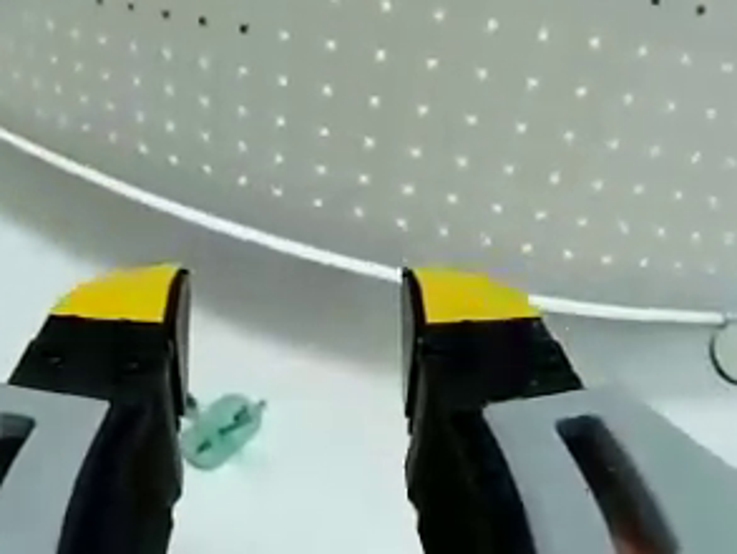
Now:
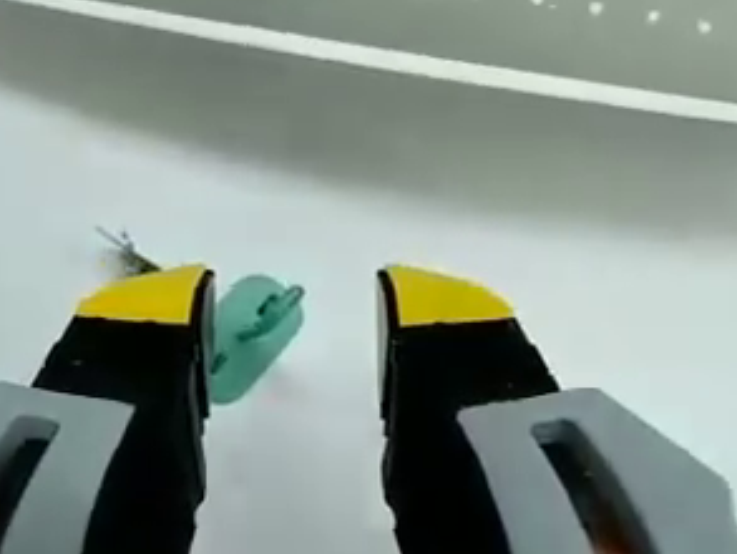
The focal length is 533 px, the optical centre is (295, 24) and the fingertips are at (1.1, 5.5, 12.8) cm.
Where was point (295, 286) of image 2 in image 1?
[261, 401]
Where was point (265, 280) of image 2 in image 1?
[239, 398]
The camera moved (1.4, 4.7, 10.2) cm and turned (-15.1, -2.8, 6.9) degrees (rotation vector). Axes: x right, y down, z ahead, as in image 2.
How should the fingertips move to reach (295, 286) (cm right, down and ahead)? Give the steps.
In image 1: (261, 401)
Lens distortion: too large to triangulate
Estimated depth ≈ 15.7 cm
Right of the camera ≈ 0.0 cm
Down from the camera ≈ 8.4 cm
From the fingertips = (right, down, depth) - fingertips = (0.0, 8.4, 15.7) - (1.1, 5.5, 12.8) = (-1.1, 2.9, 2.9) cm
Between the fingers? no
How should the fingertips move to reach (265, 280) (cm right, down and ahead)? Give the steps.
In image 1: (239, 398)
Lens distortion: too large to triangulate
Estimated depth ≈ 15.6 cm
Right of the camera ≈ -0.9 cm
Down from the camera ≈ 8.2 cm
From the fingertips = (right, down, depth) - fingertips = (-0.9, 8.2, 15.6) - (1.1, 5.5, 12.8) = (-2.0, 2.7, 2.8) cm
Between the fingers? no
